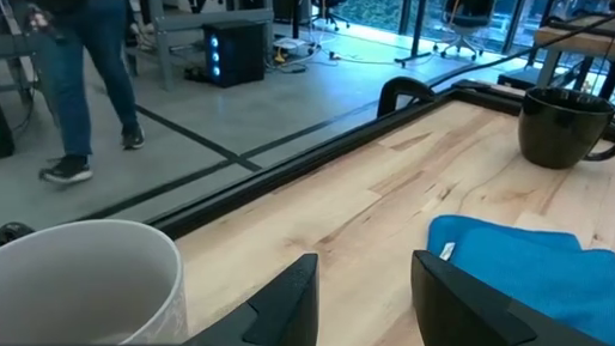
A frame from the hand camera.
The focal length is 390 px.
Is it a move to the right to line the TCP up with the grey-white mug @ (61, 295)? (yes/no) -> no
Would the jaws have to travel up or down in the wrist-cam image to be aimed directly at the grey-white mug @ (61, 295)? -> down
How far must the end effector move forward until its tips are level with the grey-white mug @ (61, 295)? -> 3.7 in
